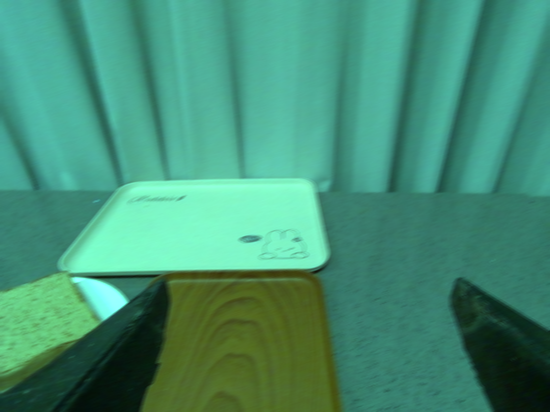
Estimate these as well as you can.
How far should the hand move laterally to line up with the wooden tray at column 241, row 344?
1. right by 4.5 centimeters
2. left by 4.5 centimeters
2.
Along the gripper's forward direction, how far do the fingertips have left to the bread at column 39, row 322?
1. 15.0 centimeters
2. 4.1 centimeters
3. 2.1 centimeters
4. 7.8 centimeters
1.
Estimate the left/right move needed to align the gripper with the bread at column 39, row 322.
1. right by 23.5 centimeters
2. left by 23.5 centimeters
2.
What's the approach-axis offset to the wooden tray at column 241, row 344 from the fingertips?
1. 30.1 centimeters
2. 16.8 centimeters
2.
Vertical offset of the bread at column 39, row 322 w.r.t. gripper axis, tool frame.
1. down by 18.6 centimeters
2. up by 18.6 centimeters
1.
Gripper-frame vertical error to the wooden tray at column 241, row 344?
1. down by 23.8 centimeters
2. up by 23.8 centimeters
1.
